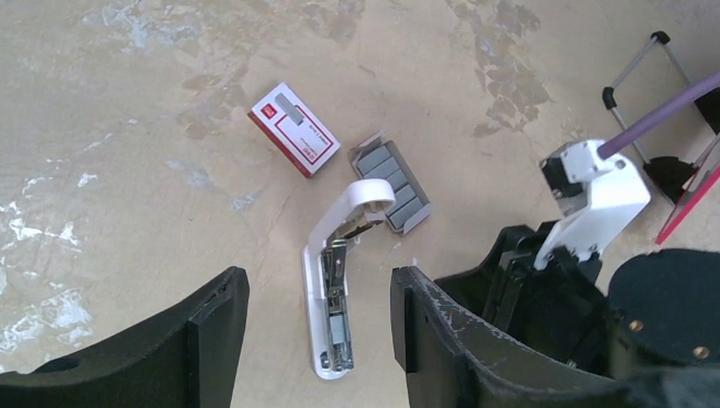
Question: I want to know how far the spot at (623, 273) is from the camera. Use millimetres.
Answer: 204 millimetres.

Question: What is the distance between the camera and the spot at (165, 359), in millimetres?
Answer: 79 millimetres, roughly.

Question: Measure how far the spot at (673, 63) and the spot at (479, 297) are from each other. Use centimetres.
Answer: Looks like 48.9 centimetres.

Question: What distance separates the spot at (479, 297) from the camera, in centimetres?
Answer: The spot at (479, 297) sits about 34.1 centimetres away.

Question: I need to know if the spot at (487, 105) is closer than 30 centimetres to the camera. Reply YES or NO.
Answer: NO.

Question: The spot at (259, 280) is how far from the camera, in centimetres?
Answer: 35.5 centimetres, roughly.

